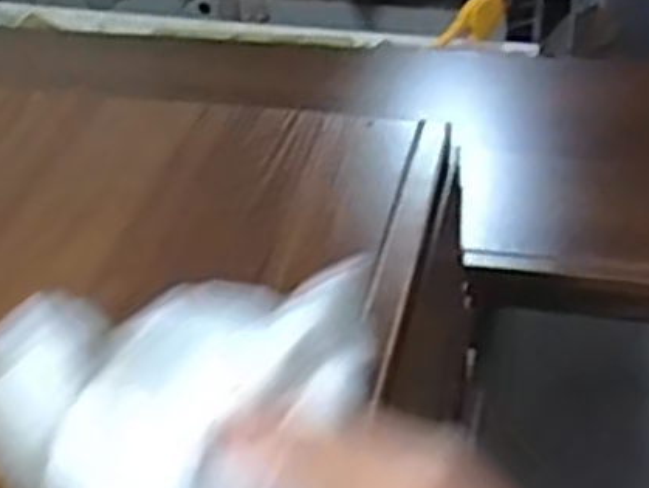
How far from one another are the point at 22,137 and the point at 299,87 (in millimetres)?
542

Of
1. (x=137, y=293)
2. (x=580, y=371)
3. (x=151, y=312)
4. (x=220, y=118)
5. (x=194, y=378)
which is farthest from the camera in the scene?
(x=580, y=371)

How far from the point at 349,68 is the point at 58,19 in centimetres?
42.9

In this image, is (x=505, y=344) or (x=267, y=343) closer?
(x=267, y=343)

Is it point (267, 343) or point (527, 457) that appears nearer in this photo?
point (267, 343)

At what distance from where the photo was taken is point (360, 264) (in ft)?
1.610

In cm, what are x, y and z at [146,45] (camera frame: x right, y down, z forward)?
(-19.2, -21.4, 114.3)

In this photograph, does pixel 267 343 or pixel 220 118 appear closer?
pixel 267 343

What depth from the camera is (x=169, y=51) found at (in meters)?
1.143

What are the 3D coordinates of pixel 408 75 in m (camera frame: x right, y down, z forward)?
(0.089, -0.178, 1.104)

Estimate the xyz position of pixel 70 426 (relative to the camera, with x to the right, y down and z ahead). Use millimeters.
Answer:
(-85, 61, 351)

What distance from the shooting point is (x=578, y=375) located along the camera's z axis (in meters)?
1.972

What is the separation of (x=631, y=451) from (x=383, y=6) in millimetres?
1032

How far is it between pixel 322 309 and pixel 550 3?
4.614 ft

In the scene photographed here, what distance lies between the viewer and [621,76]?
3.347 feet

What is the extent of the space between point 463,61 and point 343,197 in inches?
21.85

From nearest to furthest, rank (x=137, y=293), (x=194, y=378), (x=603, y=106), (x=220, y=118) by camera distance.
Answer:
(x=194, y=378)
(x=137, y=293)
(x=220, y=118)
(x=603, y=106)

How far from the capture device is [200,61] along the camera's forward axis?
1.140 meters

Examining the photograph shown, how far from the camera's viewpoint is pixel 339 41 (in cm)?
125.2

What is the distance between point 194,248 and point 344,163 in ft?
0.337

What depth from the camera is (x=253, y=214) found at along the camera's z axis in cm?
56.6

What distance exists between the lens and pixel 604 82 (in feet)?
3.359

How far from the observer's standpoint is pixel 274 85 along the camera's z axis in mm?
1138
